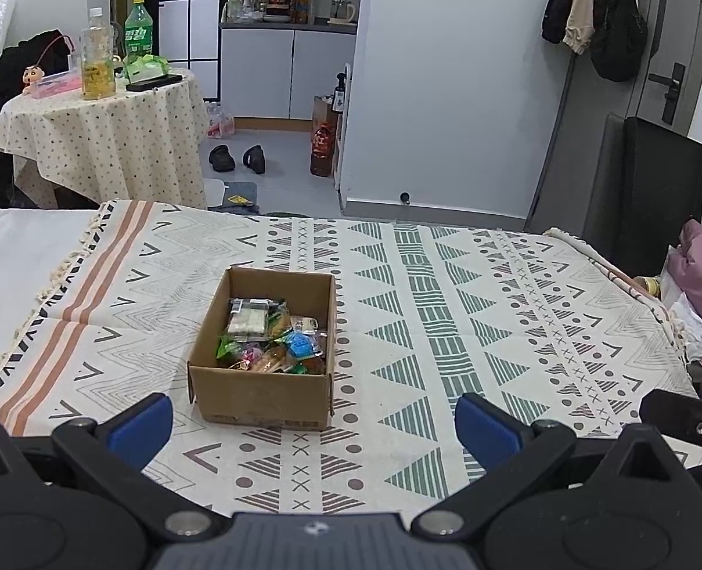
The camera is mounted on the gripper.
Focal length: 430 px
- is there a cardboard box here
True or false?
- True.
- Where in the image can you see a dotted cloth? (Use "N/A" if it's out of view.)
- (105, 138)
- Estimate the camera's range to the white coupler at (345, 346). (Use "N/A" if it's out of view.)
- N/A
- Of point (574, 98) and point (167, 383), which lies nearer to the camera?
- Point (167, 383).
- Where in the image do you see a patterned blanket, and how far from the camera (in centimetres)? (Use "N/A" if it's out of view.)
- (465, 312), 73.3 cm
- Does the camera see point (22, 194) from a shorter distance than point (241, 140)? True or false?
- True.
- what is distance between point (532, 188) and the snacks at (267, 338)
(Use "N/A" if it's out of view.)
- 182.4 cm.
